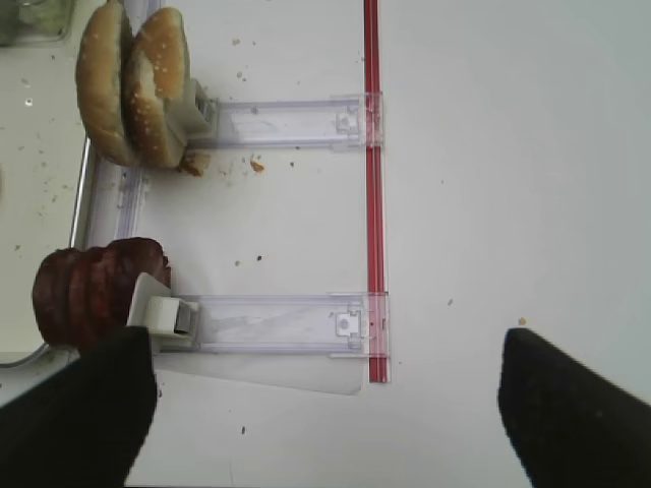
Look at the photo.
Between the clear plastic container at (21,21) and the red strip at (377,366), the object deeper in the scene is the clear plastic container.
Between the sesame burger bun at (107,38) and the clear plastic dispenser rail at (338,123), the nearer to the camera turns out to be the sesame burger bun.
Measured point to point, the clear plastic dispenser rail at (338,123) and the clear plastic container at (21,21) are twenty-four centimetres apart.
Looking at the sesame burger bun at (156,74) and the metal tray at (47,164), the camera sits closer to the sesame burger bun.
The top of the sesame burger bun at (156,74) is eight centimetres above the table.
